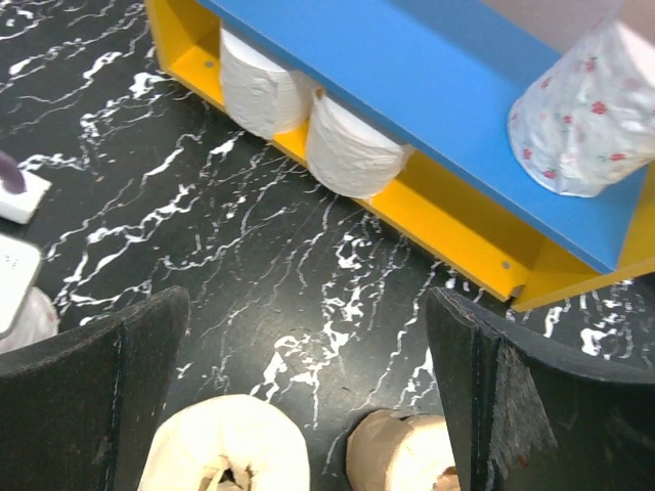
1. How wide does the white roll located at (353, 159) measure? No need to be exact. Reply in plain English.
The width of the white roll located at (353, 159) is 10 cm.
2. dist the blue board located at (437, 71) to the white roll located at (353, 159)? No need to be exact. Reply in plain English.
The estimated distance from the white roll located at (353, 159) to the blue board located at (437, 71) is 11 cm.
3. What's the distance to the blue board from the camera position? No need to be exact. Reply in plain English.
The camera is separated from the blue board by 37 cm.
